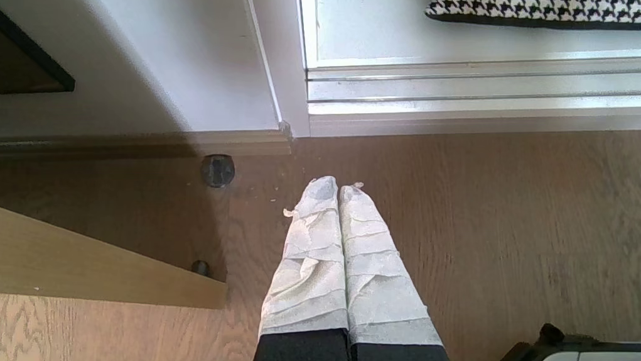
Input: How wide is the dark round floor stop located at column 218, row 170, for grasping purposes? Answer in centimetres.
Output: Around 6.3 centimetres across.
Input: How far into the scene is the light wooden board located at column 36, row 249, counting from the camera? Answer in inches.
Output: About 9.3 inches.
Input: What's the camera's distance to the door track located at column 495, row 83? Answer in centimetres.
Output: The camera is 68.5 centimetres from the door track located at column 495, row 83.
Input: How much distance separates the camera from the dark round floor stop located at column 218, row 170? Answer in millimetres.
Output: Close to 749 millimetres.
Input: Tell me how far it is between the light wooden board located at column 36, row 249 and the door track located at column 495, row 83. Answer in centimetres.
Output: Somewhere around 70.3 centimetres.
